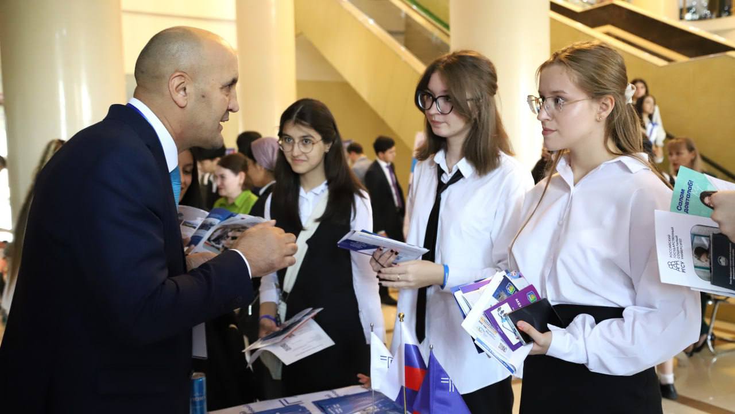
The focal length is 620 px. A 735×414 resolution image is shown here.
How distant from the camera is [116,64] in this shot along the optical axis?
14.6 feet

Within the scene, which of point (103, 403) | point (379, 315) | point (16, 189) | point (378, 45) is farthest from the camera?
point (378, 45)

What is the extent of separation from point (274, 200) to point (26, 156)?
7.25 feet

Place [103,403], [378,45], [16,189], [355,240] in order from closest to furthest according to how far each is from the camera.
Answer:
[103,403] < [355,240] < [16,189] < [378,45]

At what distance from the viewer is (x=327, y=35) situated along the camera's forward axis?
13422 millimetres

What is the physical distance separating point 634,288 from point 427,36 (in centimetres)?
1085

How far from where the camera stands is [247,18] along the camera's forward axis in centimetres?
1038

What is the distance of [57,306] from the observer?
1481 millimetres

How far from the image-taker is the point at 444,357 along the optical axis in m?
2.40

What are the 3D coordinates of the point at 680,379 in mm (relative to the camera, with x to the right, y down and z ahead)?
(2464, 1355, 4887)

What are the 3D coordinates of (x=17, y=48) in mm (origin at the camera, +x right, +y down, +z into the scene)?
(-2368, -1070, 4195)

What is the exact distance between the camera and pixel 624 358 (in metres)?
1.71

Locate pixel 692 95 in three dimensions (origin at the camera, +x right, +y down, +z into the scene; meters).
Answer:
(4.75, -1.62, 9.05)

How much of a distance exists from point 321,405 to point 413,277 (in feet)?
1.77

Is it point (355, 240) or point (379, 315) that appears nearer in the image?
point (355, 240)

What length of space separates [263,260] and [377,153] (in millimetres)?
7617

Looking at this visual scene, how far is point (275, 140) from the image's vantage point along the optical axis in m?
4.79

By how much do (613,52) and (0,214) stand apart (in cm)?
447

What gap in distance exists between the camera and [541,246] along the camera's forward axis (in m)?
1.97

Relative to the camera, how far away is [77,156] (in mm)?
1450

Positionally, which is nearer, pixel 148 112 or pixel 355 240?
pixel 148 112

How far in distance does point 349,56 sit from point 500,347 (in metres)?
11.6

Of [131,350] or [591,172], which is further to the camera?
[591,172]
